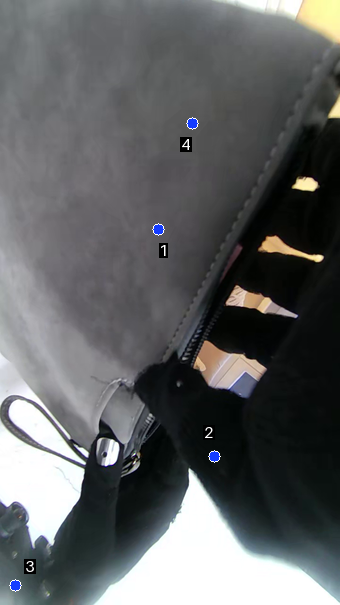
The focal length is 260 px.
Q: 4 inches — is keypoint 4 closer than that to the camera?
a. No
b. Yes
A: b.
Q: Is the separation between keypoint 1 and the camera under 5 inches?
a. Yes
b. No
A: a.
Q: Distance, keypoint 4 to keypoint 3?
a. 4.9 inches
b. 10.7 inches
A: b.
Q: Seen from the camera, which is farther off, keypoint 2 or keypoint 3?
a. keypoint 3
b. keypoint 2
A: a.
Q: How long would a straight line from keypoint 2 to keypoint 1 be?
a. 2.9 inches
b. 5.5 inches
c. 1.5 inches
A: a.
